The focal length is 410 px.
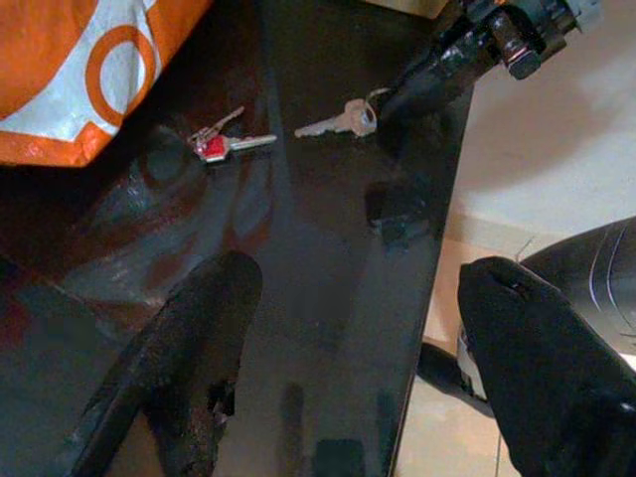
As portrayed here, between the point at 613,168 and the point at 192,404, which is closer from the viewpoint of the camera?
the point at 192,404

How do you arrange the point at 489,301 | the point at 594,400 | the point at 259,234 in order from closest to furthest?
the point at 594,400
the point at 489,301
the point at 259,234

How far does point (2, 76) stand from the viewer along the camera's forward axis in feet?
0.646

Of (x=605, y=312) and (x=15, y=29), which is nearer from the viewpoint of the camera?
(x=15, y=29)

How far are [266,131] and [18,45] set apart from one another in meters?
0.137

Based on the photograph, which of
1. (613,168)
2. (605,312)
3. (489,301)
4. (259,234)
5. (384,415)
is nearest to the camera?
(489,301)

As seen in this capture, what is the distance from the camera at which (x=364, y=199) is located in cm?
24.6

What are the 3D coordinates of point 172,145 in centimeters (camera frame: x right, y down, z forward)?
(-9.7, -6.0, 26.4)

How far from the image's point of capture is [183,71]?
11.71 inches

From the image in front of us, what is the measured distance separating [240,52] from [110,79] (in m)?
0.109

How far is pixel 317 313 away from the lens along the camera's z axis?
0.211 m

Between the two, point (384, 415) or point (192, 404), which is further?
point (384, 415)

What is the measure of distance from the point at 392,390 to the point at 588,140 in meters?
0.595

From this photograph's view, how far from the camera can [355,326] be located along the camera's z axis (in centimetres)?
20.8

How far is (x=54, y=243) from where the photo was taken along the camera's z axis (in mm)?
227

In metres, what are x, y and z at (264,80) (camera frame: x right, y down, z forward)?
(-0.041, -0.115, 0.297)

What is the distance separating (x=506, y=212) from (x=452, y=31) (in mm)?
717

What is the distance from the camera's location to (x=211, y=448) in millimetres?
72

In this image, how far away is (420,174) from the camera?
254 mm

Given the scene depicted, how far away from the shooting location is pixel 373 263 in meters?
0.225

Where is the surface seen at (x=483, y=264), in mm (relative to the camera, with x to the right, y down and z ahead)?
(37, 6, 93)

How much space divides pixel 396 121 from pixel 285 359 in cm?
16.9

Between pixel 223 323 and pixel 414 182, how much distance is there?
199 mm
